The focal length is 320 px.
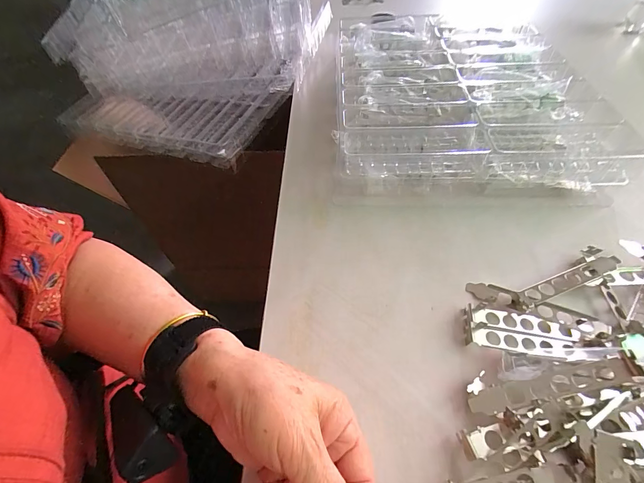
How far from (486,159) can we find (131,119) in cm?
69.9

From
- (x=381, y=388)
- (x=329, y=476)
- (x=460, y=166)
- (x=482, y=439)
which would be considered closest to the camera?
(x=329, y=476)

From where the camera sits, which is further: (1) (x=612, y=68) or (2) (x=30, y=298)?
(1) (x=612, y=68)

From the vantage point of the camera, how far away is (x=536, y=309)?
30.3 cm

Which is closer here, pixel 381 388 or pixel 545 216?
pixel 381 388

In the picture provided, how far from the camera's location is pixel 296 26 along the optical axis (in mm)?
578

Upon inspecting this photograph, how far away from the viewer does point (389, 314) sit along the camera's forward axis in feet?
1.036

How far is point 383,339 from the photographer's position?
302mm

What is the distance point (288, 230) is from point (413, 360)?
0.656 ft

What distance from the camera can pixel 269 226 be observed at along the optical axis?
730 mm

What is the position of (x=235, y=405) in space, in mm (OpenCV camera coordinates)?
(-54, 102, 200)

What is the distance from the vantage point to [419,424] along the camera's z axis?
0.257m

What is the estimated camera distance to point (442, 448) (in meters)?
0.248

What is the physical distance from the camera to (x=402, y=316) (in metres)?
0.314

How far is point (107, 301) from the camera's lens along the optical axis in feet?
0.869

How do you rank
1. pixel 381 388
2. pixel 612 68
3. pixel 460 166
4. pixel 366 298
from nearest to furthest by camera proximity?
pixel 381 388, pixel 366 298, pixel 460 166, pixel 612 68

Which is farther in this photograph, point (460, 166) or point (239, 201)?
point (239, 201)

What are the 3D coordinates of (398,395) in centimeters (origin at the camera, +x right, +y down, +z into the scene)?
(6.5, 13.0, 27.0)

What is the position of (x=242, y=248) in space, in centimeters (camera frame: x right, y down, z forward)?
(-19.5, 1.6, 78.4)

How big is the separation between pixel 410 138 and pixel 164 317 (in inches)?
13.46

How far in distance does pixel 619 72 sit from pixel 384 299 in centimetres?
77.1

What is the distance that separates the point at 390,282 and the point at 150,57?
57.2cm

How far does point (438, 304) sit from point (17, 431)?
1.027 ft
